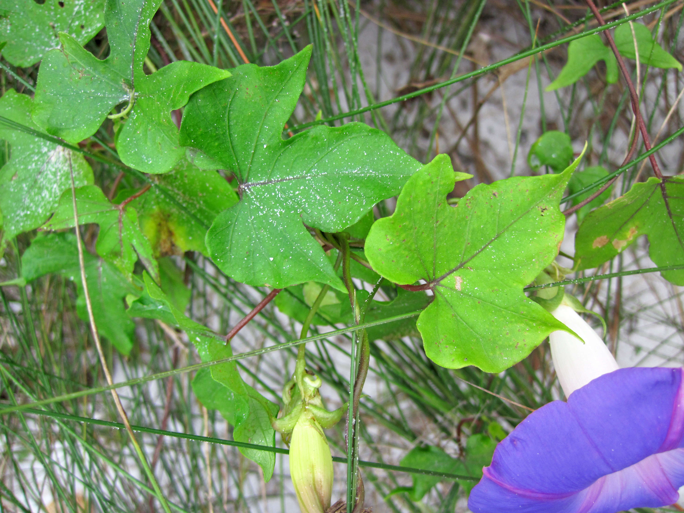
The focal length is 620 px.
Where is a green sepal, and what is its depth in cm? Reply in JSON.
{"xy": [582, 310], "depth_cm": 19.9}
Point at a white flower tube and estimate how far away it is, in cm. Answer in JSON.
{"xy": [578, 353], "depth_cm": 19.3}
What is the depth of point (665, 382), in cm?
16.3
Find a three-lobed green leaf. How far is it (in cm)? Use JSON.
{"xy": [285, 174], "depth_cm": 19.2}
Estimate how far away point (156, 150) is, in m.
0.19
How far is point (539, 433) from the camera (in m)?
0.17
